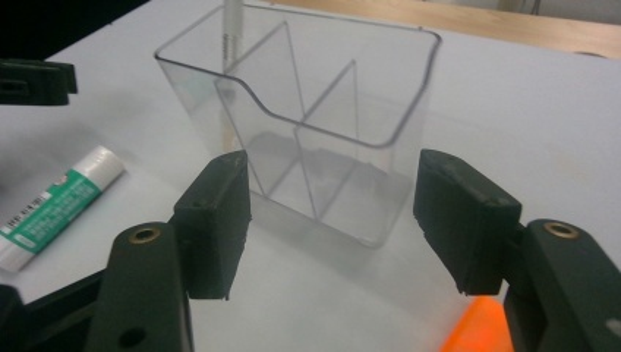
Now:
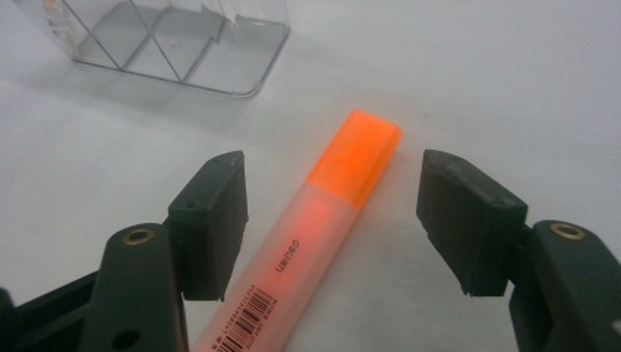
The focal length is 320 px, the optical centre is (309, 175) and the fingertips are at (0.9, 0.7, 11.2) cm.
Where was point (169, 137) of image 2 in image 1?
[304, 272]
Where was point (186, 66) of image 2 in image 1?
[322, 204]
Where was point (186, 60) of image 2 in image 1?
[323, 198]
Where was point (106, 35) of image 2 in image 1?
[256, 159]
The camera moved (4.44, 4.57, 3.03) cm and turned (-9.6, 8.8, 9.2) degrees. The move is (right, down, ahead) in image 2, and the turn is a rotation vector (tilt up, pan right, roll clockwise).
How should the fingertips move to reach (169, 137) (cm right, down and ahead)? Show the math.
Same point in image 1: (304, 272)
Lens distortion: small
With the camera's turn undone = (304, 272) rotated by (9.6, -8.8, -9.2) degrees = (267, 220)
Parallax in x = 267 - 169 = 98 px
Pixels from centre = 267 - 309 = -42 px
Depth = (focal length · move right - pixels from centre · move ahead) / parallax = (320 · 4.44 - (-42) · 3.03) / 98 = (1420.8 - (-127.26)) / 98 = 1548.06 / 98 = 15.8 cm
Right of the camera = (x - centre x) · depth / focal length = (169 - 309) · 15.8 / 320 = -6.9 cm
Down from the camera = (y - centre y) · depth / focal length = (137 - 175) · 15.8 / 320 = -1.9 cm
From the fingertips = (right, down, depth) - fingertips = (-6.9, -1.9, 15.8) - (0.9, 0.7, 11.2) = (-7.8, -2.6, 4.6) cm
Between the fingers? no
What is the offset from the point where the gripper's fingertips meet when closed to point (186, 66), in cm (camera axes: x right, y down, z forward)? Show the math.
Same point in image 1: (322, 204)
Lens distortion: small
With the camera's turn undone = (322, 204) rotated by (9.6, -8.8, -9.2) degrees = (273, 152)
Parallax in x = 273 - 186 = 87 px
Pixels from centre = 273 - 309 = -36 px
Depth = (focal length · move right - pixels from centre · move ahead) / parallax = (320 · 4.44 - (-36) · 3.03) / 87 = (1420.8 - (-109.08)) / 87 = 1529.88 / 87 = 17.6 cm
Right of the camera = (x - centre x) · depth / focal length = (186 - 309) · 17.6 / 320 = -6.8 cm
Down from the camera = (y - centre y) · depth / focal length = (66 - 175) · 17.6 / 320 = -6.0 cm
From the fingertips = (right, down, depth) - fingertips = (-6.8, -6.0, 17.6) - (0.9, 0.7, 11.2) = (-7.7, -6.7, 6.4) cm
Between the fingers? no
